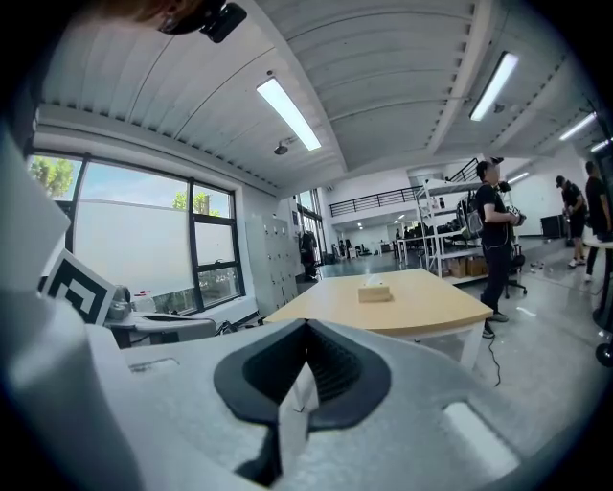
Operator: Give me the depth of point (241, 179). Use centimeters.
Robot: 246.2 cm
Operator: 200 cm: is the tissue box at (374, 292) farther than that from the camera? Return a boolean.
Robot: False
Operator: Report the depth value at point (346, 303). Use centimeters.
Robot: 74.7 cm
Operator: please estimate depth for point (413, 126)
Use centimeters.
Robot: 165.8 cm
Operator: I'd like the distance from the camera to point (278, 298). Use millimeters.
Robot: 2456 mm
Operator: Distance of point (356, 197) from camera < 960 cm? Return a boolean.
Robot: True
